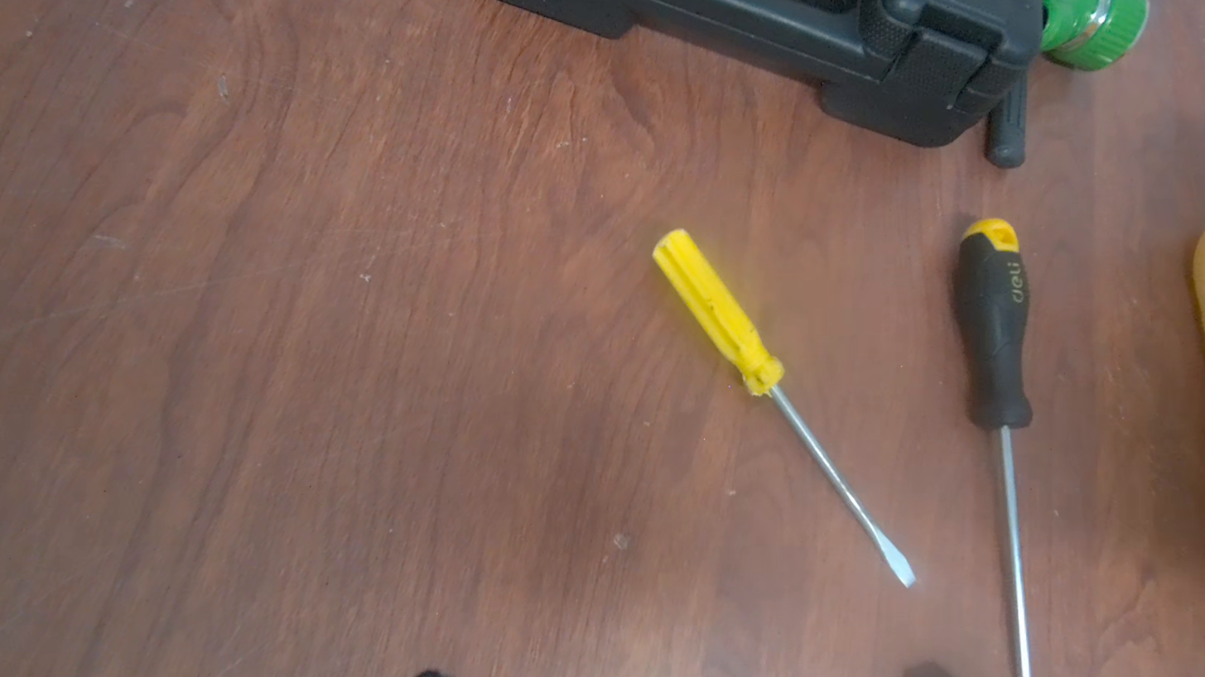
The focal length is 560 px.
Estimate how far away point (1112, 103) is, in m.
0.316
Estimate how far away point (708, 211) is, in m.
0.243
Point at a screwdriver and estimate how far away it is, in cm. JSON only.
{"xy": [677, 256], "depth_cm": 21.8}
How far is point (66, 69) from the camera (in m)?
0.199
